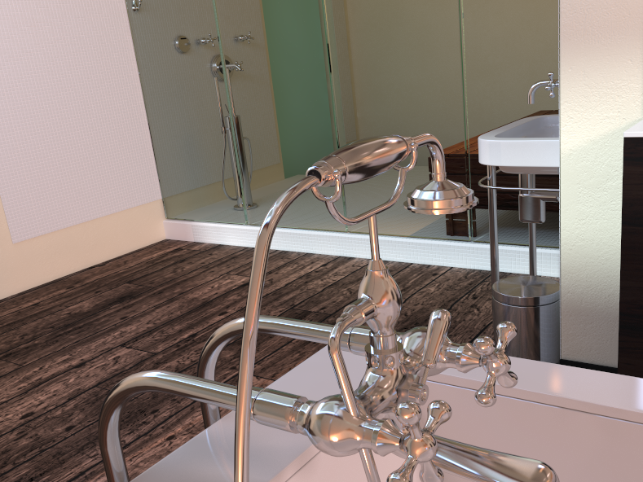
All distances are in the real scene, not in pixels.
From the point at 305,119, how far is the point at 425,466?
3291 mm

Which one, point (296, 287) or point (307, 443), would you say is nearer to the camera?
point (307, 443)

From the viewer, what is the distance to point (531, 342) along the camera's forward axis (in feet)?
7.57

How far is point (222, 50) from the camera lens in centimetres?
391

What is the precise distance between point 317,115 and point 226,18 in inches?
29.0

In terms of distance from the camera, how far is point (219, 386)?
648 millimetres

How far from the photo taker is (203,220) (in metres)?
4.38

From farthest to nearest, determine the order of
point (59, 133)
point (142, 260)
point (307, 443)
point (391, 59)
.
point (142, 260), point (59, 133), point (391, 59), point (307, 443)

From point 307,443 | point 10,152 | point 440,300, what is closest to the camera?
point 307,443

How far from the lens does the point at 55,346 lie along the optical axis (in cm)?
297

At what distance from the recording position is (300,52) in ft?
12.0

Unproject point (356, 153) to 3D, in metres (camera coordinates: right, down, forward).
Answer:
(0.03, -0.07, 0.55)

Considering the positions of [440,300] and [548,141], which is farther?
[440,300]

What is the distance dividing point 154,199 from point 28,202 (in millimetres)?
885

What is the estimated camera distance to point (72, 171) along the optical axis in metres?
3.96

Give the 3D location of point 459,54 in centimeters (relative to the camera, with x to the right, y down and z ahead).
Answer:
(60, -82, 320)

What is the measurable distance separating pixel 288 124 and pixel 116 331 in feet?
4.70

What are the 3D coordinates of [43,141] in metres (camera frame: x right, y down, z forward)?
(-1.47, -0.53, 3.79)

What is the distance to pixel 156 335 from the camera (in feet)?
9.82

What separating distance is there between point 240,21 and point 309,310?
164 cm

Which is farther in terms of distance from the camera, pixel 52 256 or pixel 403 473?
pixel 52 256

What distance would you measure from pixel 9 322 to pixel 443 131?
2.19 metres

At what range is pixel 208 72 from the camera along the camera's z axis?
158 inches
